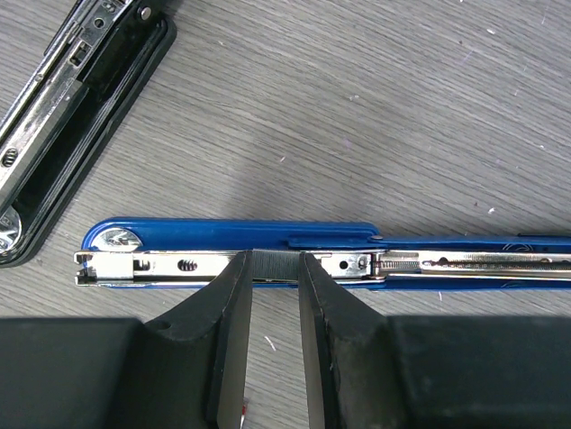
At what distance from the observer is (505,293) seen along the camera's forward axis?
191 mm

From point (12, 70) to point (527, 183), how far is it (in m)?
0.273

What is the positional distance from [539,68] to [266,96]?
0.463 ft

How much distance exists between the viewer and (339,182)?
18.5 cm

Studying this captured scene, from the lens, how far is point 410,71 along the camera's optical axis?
0.181 m

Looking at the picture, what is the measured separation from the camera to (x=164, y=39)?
6.76 inches

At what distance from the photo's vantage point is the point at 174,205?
0.184 m

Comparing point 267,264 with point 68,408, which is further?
point 267,264

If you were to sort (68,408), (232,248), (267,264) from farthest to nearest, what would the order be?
(232,248)
(267,264)
(68,408)

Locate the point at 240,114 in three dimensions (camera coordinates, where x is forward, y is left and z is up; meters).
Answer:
(0.182, 0.023, 0.051)

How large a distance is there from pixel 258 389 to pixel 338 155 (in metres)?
0.134

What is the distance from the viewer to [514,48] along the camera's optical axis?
0.595ft

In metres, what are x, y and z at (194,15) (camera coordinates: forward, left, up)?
(0.177, 0.046, 0.100)

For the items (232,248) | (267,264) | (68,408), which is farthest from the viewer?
(232,248)

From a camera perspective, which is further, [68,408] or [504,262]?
[504,262]

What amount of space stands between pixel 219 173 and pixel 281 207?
37 millimetres

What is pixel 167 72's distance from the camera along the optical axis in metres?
0.179

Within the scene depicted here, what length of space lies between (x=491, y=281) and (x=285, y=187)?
110mm

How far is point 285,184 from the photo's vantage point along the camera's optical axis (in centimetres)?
18.5

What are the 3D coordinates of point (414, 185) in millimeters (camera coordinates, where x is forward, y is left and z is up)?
(186, -68, 15)

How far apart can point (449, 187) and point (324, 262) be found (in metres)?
0.083

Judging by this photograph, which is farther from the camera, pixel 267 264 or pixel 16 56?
pixel 16 56

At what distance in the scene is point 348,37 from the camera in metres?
0.180
